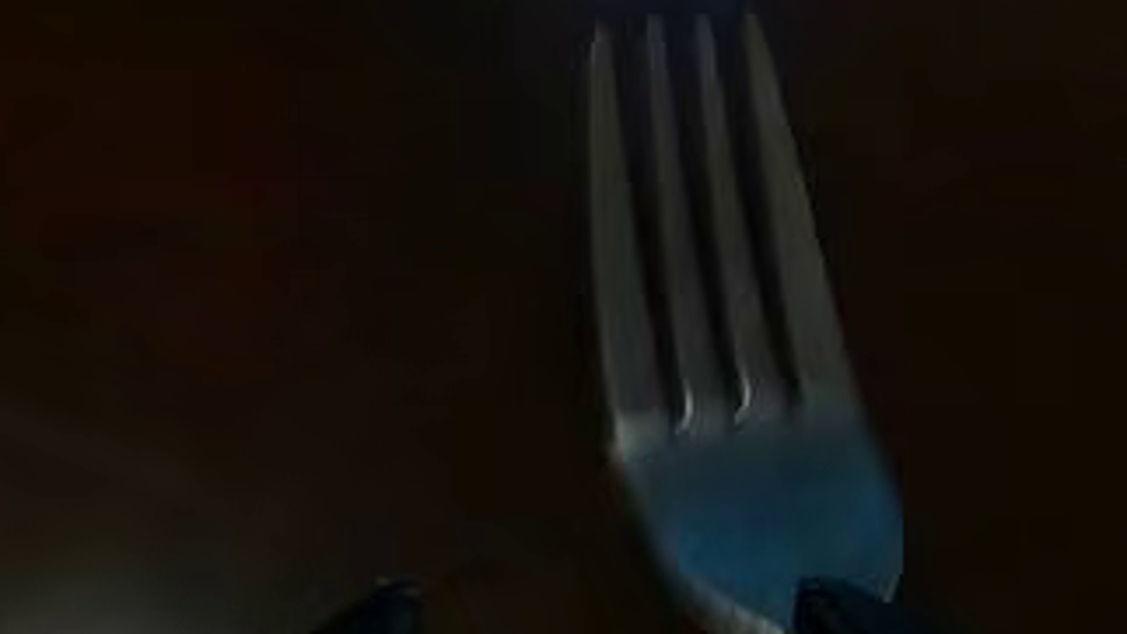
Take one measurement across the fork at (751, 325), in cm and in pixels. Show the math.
Actual size ≈ 2.2 cm
Edges: (601, 368), (833, 302)
Size in pixels = √((833 − 601)² + (368 − 302)²) = 241 px
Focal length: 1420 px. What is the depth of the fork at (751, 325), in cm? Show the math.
Depth = focal length × actual size ÷ size in pixels = 1420 × 2.2 ÷ 241 = 13.0 cm
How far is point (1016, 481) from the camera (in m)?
0.127
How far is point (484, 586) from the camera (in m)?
0.116
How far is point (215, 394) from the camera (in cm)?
12.4
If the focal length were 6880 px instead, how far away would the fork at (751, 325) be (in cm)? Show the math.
Depth = focal length × actual size ÷ size in pixels = 6880 × 2.2 ÷ 241 = 62.8 cm
